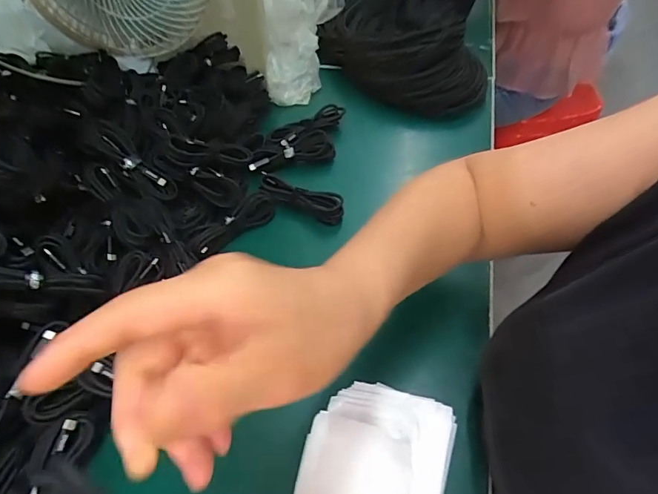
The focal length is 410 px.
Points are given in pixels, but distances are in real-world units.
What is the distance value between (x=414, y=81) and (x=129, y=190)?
15.60 inches

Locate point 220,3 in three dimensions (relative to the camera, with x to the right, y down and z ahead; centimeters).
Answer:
(-14.4, -32.0, 53.5)

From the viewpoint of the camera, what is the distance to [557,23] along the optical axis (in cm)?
85.6

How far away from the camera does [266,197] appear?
0.478 metres

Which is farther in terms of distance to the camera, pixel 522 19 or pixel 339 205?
pixel 522 19

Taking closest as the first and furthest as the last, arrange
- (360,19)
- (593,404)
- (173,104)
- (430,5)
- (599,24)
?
1. (593,404)
2. (173,104)
3. (360,19)
4. (430,5)
5. (599,24)

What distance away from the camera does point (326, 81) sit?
0.634 metres

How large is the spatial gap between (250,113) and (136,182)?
178 mm

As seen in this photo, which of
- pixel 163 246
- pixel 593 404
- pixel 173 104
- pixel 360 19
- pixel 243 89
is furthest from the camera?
pixel 360 19

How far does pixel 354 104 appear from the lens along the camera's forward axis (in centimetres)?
56.4

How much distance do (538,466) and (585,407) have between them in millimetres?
44

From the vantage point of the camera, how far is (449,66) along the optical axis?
588 mm

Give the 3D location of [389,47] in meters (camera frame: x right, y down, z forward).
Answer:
(0.082, -0.276, 0.576)

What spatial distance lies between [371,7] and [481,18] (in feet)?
0.786

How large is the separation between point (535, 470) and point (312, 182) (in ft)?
1.348

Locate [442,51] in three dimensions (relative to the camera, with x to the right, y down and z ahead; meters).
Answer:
(0.156, -0.272, 0.582)

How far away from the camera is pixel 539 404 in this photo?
0.773 ft

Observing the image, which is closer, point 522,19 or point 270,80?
point 270,80

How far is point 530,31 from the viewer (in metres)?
0.872

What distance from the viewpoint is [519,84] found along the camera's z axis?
952 millimetres

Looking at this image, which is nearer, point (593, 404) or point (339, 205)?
point (593, 404)

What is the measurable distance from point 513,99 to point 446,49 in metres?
0.545

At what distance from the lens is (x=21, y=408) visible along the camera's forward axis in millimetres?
313
